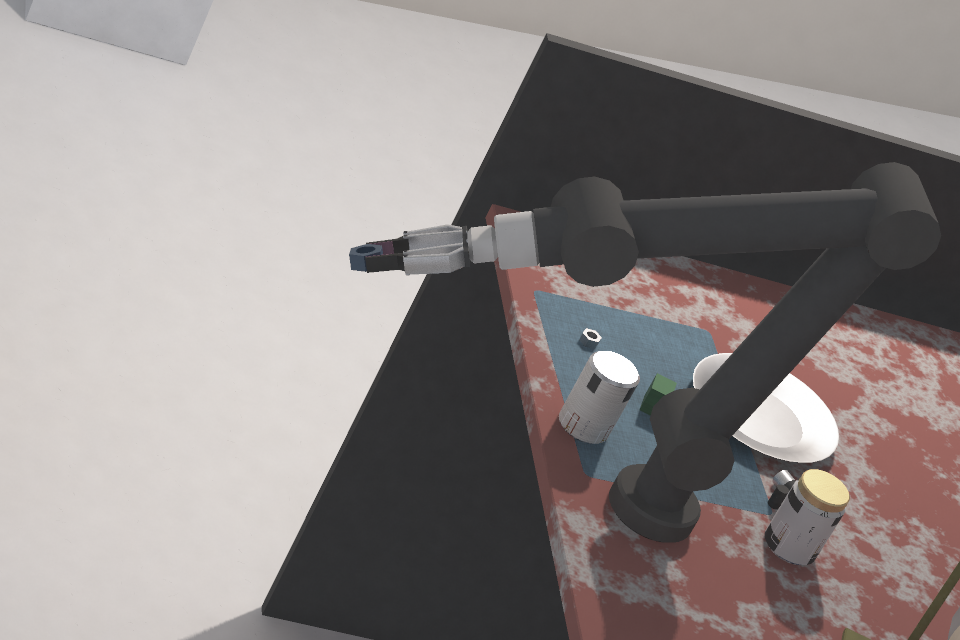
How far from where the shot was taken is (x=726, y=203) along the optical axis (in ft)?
12.18

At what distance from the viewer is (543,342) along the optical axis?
4.26 meters

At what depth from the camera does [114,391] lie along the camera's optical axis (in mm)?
5350

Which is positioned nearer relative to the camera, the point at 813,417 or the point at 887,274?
the point at 813,417

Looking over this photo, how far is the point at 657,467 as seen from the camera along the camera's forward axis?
13.029 ft

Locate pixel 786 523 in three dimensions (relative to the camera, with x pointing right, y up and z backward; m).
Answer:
(0.407, -0.271, -4.053)

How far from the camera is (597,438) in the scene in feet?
13.46

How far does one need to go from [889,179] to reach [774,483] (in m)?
0.60

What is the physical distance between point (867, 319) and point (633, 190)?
0.42m

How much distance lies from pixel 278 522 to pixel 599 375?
133.2cm

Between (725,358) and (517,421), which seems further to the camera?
(517,421)

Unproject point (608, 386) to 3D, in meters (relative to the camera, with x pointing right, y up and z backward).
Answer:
(0.171, -0.088, -4.048)

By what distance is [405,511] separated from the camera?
4.94m

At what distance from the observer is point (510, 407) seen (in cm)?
482.8

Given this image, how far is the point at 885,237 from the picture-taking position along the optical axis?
3738mm

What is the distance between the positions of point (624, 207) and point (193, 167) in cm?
243.5

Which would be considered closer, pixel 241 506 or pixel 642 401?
pixel 642 401
